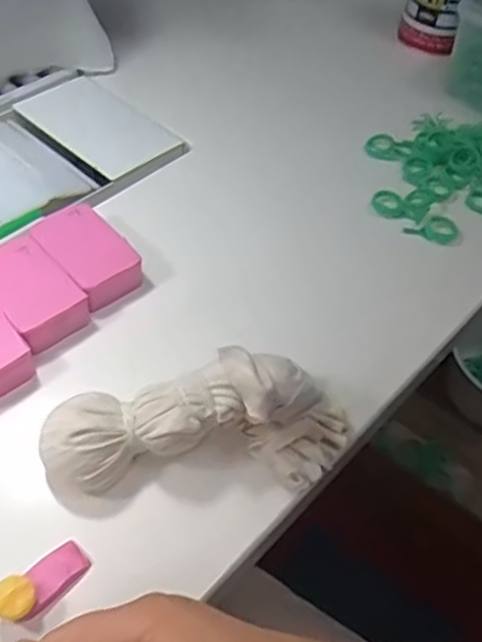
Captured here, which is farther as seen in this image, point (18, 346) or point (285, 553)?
point (285, 553)

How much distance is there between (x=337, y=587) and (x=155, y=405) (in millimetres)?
392

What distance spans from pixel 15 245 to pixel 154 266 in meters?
0.092

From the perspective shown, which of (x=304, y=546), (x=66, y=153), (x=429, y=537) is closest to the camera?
(x=66, y=153)

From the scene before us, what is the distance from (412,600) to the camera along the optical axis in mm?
621

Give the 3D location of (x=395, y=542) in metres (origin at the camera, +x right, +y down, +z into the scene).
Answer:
(0.137, 0.196, 0.611)

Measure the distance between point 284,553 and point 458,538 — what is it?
0.597 feet

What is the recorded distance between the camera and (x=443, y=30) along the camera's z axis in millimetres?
647

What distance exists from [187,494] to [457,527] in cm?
30.0

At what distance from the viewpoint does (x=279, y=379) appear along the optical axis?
0.350 meters

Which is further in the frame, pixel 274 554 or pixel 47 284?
pixel 274 554

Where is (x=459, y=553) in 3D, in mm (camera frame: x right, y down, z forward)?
(182, 193, 575)

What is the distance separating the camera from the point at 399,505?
0.593 m

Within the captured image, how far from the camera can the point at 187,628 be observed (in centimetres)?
23.5

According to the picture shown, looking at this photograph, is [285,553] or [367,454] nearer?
[367,454]

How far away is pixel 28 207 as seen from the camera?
18.67 inches

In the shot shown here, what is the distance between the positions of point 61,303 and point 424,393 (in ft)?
1.397

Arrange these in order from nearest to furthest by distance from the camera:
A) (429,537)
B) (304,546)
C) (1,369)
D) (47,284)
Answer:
1. (1,369)
2. (47,284)
3. (429,537)
4. (304,546)

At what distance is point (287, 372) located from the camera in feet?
1.157

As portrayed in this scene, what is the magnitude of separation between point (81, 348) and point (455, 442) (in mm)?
423

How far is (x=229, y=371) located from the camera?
0.349 meters

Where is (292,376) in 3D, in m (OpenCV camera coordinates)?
(0.026, 0.029, 0.352)

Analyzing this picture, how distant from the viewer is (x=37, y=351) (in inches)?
15.68
